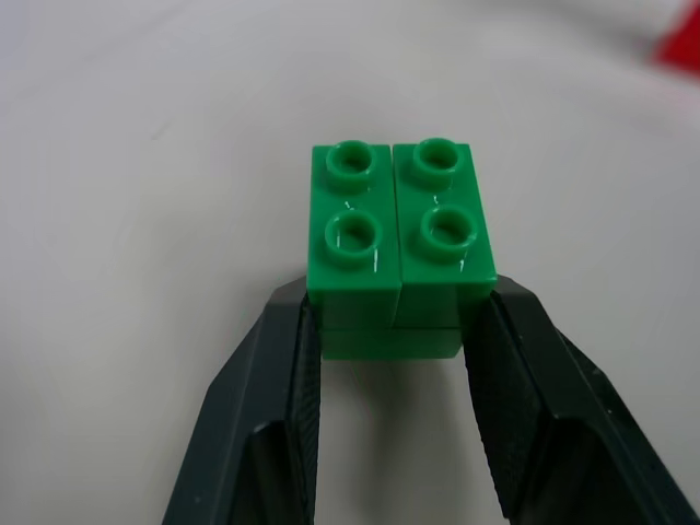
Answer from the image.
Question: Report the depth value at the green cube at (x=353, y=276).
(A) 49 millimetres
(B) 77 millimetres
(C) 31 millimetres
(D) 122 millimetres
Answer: (B) 77 millimetres

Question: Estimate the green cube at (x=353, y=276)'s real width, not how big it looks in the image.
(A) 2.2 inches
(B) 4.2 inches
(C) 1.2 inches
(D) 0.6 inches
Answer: (D) 0.6 inches

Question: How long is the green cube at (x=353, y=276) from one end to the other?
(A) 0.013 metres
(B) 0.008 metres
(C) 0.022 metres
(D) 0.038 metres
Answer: (D) 0.038 metres

